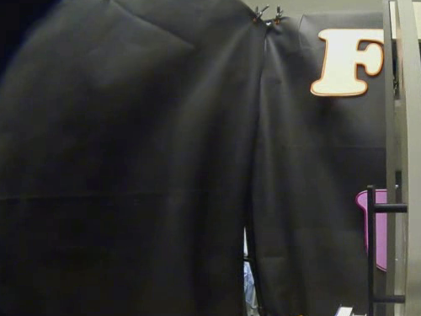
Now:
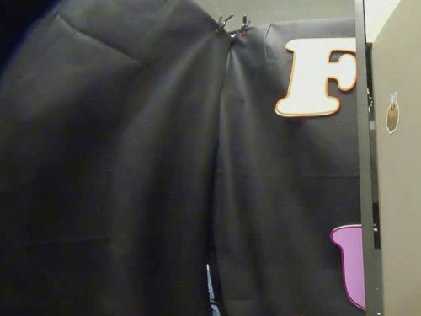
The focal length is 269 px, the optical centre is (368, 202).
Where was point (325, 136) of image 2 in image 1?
[354, 114]
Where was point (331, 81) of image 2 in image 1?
[359, 66]
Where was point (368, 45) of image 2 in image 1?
[394, 39]
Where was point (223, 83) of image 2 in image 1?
[262, 65]
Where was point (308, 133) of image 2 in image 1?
[339, 111]
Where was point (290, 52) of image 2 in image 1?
[323, 40]
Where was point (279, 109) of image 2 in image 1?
[314, 90]
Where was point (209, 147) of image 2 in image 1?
[250, 120]
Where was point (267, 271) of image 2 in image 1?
[297, 231]
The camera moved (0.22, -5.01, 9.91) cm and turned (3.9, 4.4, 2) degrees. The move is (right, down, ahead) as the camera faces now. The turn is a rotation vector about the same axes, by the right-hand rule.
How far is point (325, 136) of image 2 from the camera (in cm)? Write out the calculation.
In image 1: (354, 114)
Lens distortion: too large to triangulate
Depth by eye ~ 68.7 cm
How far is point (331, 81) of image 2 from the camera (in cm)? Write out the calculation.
In image 1: (359, 66)
Lens distortion: too large to triangulate
Depth by eye ~ 68.0 cm
